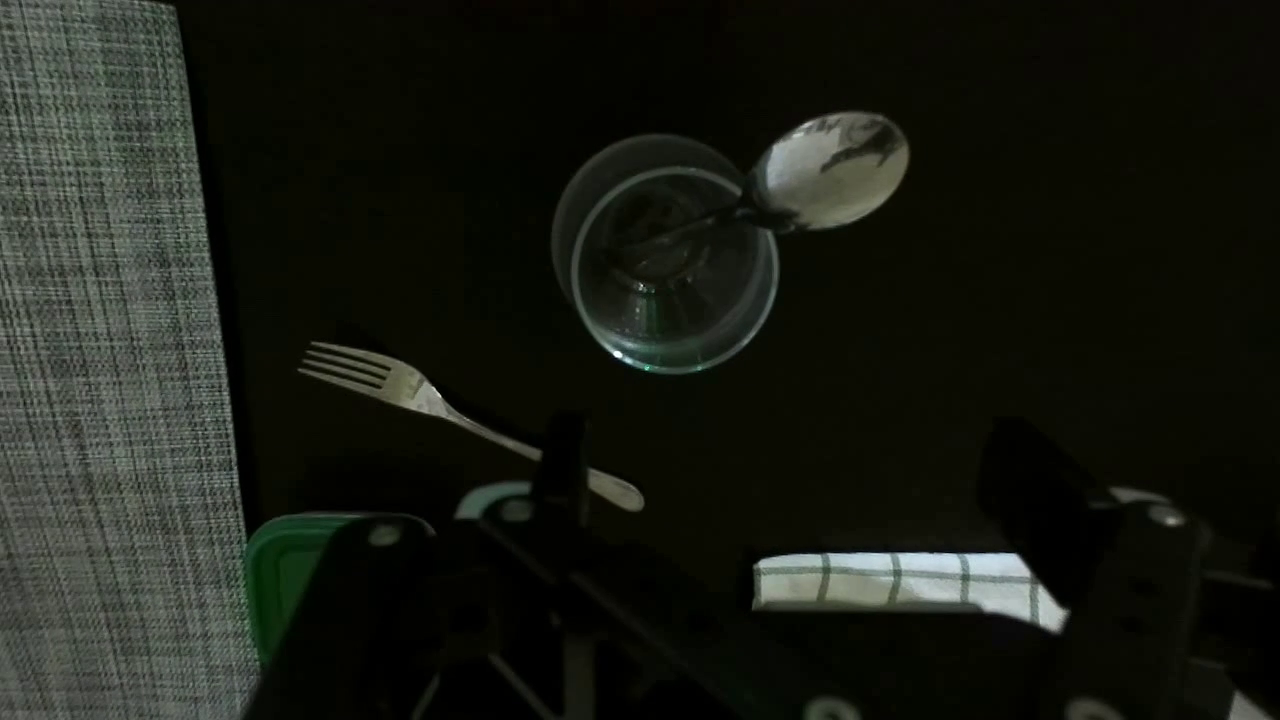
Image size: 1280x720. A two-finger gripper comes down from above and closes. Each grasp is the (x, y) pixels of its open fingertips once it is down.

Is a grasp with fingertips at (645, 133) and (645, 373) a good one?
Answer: Yes

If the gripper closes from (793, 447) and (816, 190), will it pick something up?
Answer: No

